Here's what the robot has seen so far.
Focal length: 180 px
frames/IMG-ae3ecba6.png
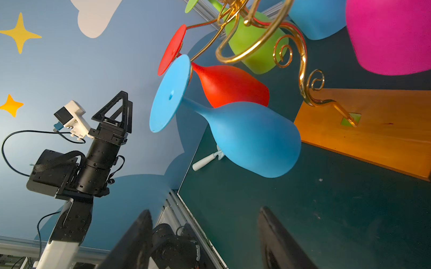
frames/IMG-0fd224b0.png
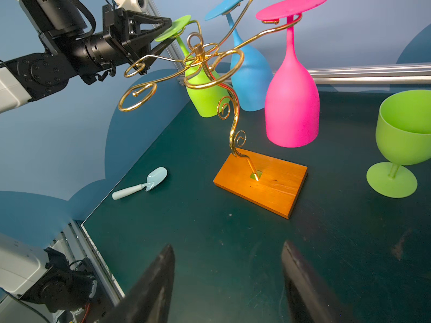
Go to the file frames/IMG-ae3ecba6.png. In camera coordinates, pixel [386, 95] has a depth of 32.3 centimetres.
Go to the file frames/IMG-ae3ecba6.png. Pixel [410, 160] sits 28.0 centimetres from the camera.
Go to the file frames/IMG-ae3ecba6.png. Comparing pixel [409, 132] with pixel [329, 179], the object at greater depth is pixel [329, 179].
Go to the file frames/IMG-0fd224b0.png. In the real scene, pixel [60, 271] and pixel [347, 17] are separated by 82.5 centimetres, point to point.
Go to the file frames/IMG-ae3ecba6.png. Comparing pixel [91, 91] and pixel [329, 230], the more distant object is pixel [91, 91].
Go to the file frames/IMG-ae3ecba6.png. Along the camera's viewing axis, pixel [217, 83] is 27.2 centimetres out.
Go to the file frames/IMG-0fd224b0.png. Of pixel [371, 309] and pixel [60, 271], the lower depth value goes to pixel [371, 309].
